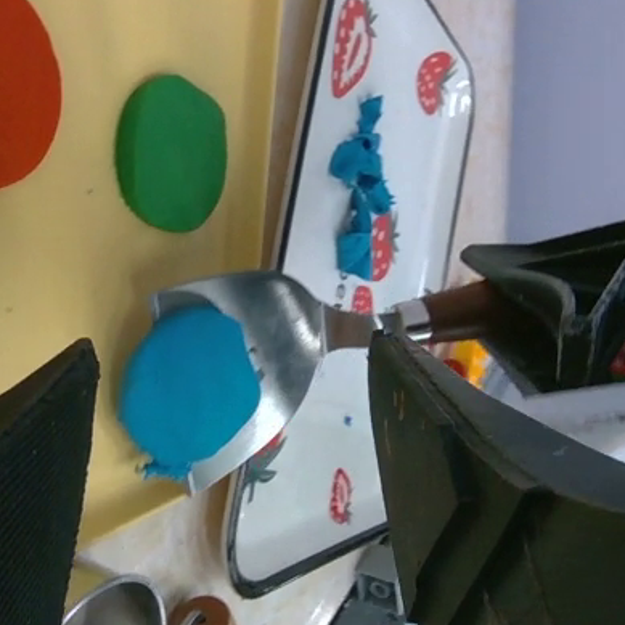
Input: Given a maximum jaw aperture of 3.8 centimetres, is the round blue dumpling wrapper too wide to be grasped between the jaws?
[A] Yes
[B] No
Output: [A]
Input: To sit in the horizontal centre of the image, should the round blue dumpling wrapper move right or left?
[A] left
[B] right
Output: [B]
